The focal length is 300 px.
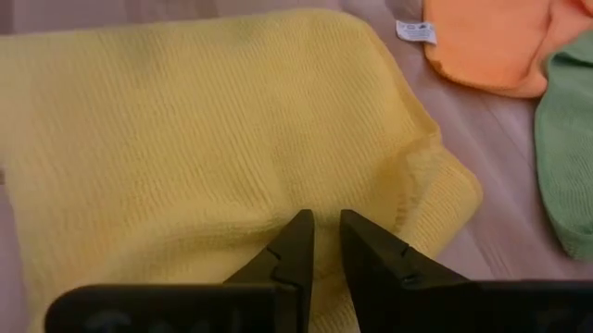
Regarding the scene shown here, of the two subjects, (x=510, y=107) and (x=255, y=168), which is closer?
(x=255, y=168)

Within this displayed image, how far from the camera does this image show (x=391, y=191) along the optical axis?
0.112m

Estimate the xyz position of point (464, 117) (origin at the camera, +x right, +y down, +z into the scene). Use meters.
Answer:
(0.107, -0.033, 0.191)

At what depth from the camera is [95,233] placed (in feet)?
0.301

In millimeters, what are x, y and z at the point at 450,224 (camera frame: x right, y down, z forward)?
(60, 22, 116)

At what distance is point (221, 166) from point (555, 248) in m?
0.179

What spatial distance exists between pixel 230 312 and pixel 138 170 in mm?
80

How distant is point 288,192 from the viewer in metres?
0.106

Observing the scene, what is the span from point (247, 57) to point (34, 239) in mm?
95

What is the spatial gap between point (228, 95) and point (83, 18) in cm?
8.8

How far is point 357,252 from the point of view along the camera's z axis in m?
0.084

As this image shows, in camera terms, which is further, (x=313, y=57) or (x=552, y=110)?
(x=552, y=110)

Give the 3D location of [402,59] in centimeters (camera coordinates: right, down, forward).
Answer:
(7.0, -7.2, 20.0)

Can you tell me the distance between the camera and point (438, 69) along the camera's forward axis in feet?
0.665

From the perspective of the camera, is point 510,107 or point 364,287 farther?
point 510,107

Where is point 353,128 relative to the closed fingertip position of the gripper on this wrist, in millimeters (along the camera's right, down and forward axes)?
(12, -34, 10)

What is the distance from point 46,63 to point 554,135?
285mm

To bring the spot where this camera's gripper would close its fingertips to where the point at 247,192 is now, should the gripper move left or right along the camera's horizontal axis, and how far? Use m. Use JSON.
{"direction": "left", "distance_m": 0.027}

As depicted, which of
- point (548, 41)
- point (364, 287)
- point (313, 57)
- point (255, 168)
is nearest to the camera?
point (364, 287)

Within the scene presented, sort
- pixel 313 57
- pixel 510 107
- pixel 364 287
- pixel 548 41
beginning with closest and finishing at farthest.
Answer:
pixel 364 287, pixel 313 57, pixel 510 107, pixel 548 41

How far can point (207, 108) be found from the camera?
11.2 centimetres

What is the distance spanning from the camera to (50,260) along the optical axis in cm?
8.8

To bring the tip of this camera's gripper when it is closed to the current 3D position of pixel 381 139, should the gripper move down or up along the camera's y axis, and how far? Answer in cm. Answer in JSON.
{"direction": "up", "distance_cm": 3.0}

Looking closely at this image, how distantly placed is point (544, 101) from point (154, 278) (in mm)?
267

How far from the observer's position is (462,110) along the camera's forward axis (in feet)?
0.635

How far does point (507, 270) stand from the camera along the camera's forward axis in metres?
0.144

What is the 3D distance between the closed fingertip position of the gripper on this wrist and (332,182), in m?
0.013
